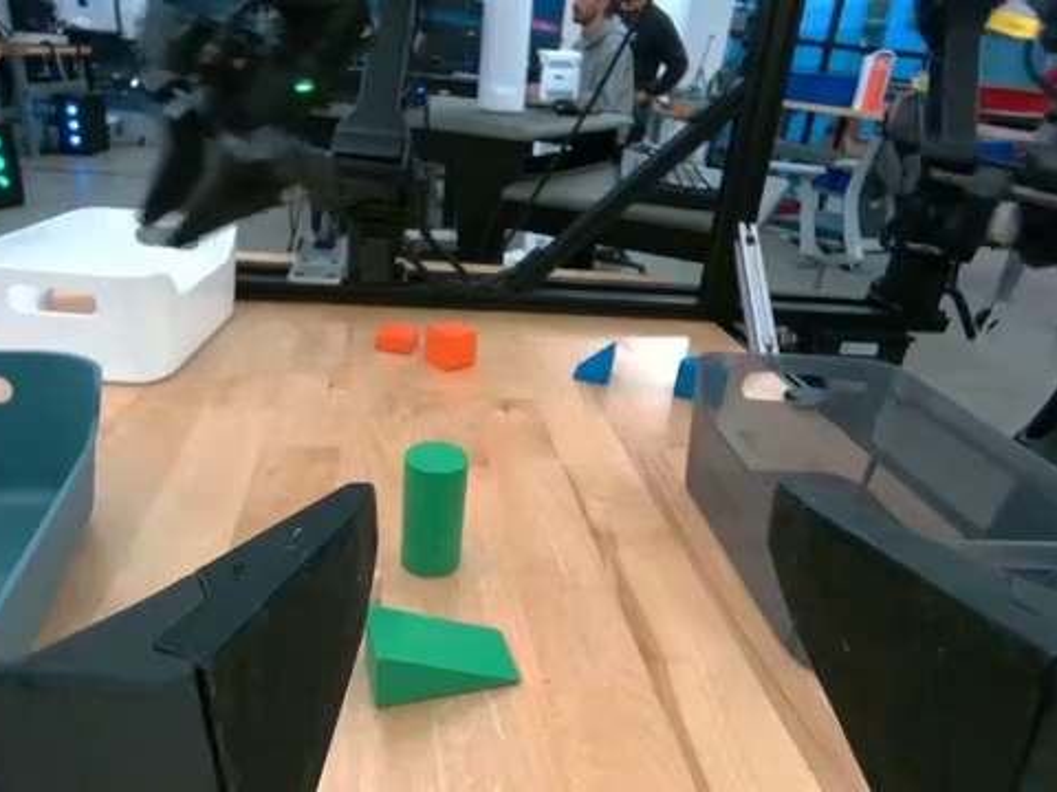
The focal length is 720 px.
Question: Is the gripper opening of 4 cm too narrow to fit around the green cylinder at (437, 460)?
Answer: no

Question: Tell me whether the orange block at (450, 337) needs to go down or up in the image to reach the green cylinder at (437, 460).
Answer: down

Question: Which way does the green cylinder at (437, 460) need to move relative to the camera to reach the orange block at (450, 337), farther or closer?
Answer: farther

